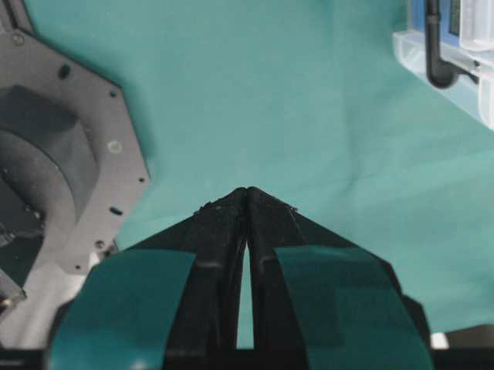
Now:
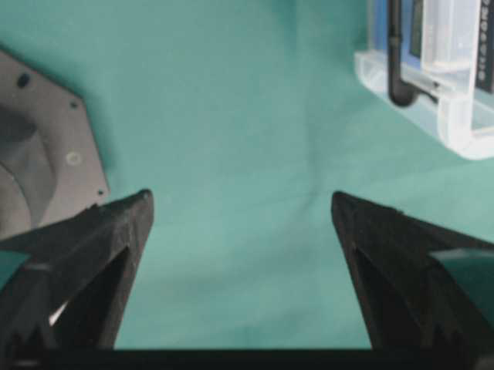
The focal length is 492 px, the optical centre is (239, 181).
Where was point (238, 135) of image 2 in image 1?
[274, 120]
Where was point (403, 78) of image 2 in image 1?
[442, 57]
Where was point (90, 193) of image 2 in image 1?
[132, 181]
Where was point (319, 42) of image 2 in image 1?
[355, 24]
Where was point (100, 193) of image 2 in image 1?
[141, 180]
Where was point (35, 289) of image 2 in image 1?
on the gripper
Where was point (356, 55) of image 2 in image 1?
[395, 35]
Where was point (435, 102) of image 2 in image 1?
[476, 83]
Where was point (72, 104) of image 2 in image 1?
[111, 93]
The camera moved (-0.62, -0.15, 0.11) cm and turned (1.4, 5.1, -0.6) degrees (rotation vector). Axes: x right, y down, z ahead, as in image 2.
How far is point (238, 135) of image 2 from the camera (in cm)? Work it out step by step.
Same point in image 1: (274, 120)
Lens distortion: small
Without the rotation = (274, 120) rotated by (-1.4, -5.1, 0.6) degrees = (231, 132)
Parallax in x = 231 − 238 = -7 px, too small to triangulate
Depth by eye ≈ 43.8 cm
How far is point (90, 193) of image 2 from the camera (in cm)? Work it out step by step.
Same point in image 1: (132, 181)
Lens distortion: small
Without the rotation = (132, 181) rotated by (-1.4, -5.1, 0.6) degrees = (85, 192)
Parallax in x = 85 − 90 = -5 px, too small to triangulate
Depth by eye ≈ 42.3 cm
